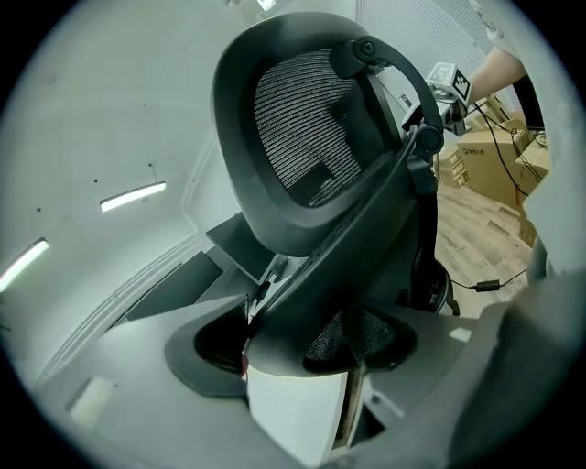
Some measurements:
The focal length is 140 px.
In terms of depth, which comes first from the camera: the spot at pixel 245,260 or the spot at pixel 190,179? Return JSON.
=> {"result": "spot at pixel 245,260"}
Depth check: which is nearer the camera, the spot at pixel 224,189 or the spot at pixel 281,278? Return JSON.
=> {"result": "spot at pixel 281,278"}
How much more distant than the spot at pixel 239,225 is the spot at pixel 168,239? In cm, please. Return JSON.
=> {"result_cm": 159.8}
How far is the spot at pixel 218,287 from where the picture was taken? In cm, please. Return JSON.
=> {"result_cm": 60.0}
